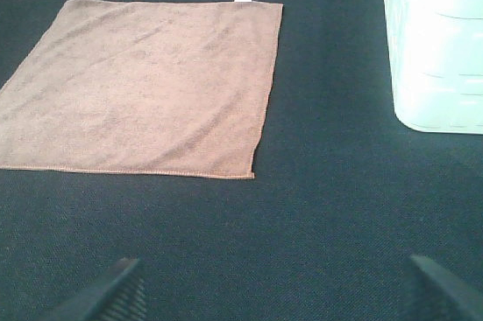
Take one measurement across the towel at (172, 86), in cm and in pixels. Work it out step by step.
Physical size ≈ 32.0 cm
Edges: (9, 80), (269, 91)
Size in pixels = √((269 - 9)² + (91 - 80)²) = 260 px
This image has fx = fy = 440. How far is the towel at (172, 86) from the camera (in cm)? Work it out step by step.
Depth = focal length · physical size / size in pixels = 440 · 32.0 / 260 = 54.2 cm
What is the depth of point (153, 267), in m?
0.38
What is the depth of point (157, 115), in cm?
49.6
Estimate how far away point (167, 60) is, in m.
0.56
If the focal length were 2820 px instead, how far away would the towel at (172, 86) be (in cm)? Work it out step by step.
Depth = focal length · physical size / size in pixels = 2820 · 32.0 / 260 = 347.1 cm
